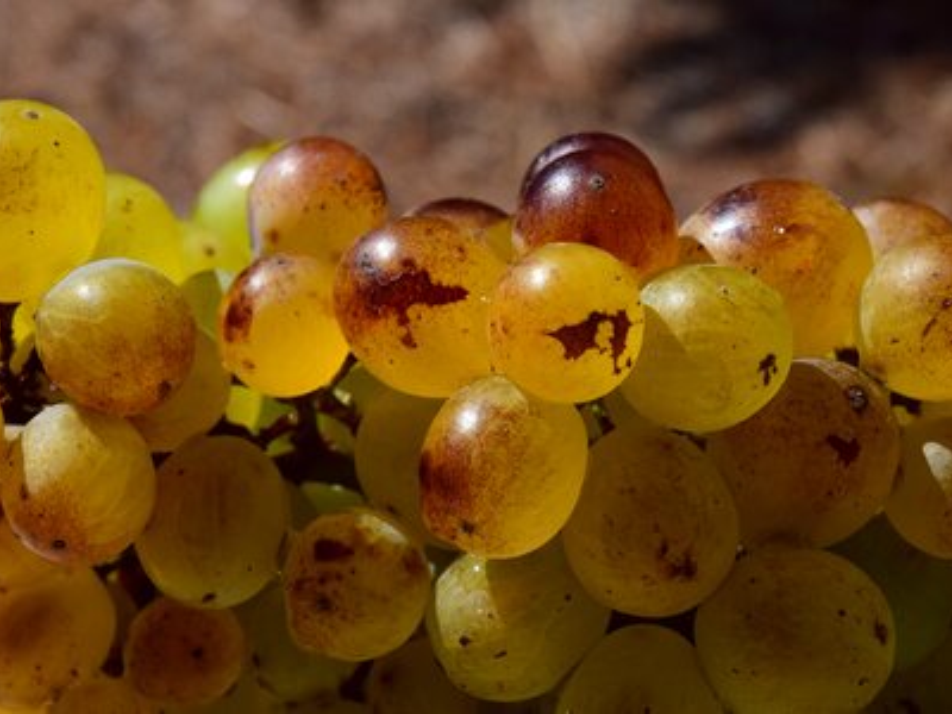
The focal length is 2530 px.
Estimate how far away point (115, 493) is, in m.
0.213
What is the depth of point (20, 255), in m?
0.222
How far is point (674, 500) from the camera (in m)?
0.209
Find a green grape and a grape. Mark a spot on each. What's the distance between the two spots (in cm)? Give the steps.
Green grape: at (650, 524), depth ≈ 20.9 cm
Grape: at (793, 253), depth ≈ 22.3 cm
Offset across the image ≈ 2.7 cm
Depth offset = 22.3 - 20.9 = 1.4 cm
Straight-line distance = sqrt(offset across the image^2 + depth offset^2) = sqrt(2.7^2 + 1.4^2) = 3.0 cm
